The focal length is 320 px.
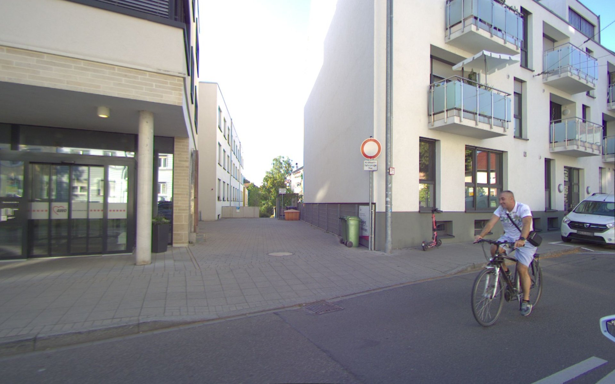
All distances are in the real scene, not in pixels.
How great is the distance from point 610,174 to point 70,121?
26.7m

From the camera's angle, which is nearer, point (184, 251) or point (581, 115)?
point (184, 251)

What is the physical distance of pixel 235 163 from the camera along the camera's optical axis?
47.8 m

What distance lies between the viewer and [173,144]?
9.73 metres

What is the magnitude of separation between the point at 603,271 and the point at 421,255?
160 inches

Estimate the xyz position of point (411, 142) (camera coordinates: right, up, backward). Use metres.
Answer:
(3.27, 1.61, -10.12)

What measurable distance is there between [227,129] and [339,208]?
26343 mm

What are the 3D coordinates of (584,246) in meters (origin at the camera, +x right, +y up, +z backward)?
(9.45, -1.74, -10.86)

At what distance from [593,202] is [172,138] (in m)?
14.9

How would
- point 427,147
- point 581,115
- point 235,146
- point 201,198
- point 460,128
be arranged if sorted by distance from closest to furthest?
1. point 460,128
2. point 427,147
3. point 581,115
4. point 201,198
5. point 235,146

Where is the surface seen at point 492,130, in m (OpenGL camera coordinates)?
(6.32, 2.14, -10.90)

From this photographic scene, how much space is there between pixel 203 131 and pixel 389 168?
65.6ft

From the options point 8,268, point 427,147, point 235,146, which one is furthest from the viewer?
point 235,146

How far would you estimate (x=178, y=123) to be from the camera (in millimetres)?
7140

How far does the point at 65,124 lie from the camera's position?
7.29m

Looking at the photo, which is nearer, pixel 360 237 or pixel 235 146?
pixel 360 237

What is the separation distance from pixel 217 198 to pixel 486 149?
73.6 feet

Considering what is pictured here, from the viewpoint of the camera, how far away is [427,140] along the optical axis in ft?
34.5

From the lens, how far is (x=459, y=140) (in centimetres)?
1142

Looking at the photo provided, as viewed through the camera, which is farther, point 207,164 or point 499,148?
point 207,164

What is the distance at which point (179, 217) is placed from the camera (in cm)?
976

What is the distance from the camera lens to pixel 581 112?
17.6 metres

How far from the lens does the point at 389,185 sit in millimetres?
9286
